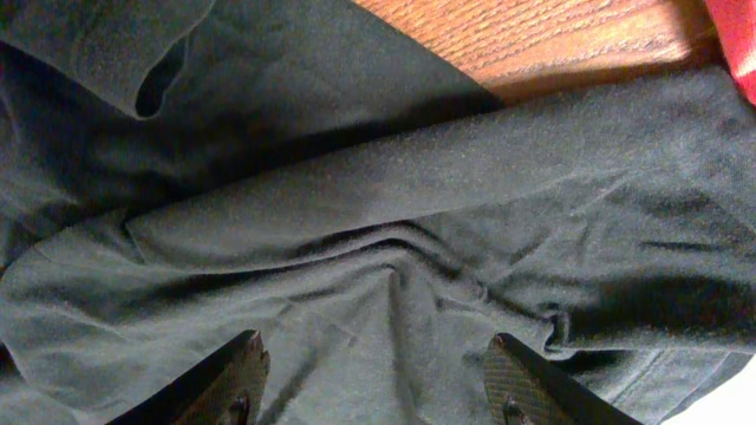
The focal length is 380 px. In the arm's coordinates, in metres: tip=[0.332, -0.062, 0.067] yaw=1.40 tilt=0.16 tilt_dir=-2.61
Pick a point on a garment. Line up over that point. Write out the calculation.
Garment: pixel (264, 202)
Going straight down, the gripper lands at: (393, 235)
Error right in the image ≈ -0.055 m
Error up in the image ≈ 0.016 m
Image right, in the arm's axes = (cos(yaw), sin(yaw)) = (cos(1.40), sin(1.40)) = (0.170, 0.985)
Image up, in the arm's axes = (-sin(yaw), cos(yaw)) = (-0.985, 0.170)
Move = error right · image right + error up · image up = -0.055 · (0.170, 0.985) + 0.016 · (-0.985, 0.170) = (-0.025, -0.051) m
New position = tip + move = (0.332, -0.062) + (-0.025, -0.051) = (0.307, -0.113) m
Length of the move = √((-0.025)² + (-0.051)²) = 0.057 m
Lined up before moving (within 0.02 m)? 0.057 ≥ 0.02, so no
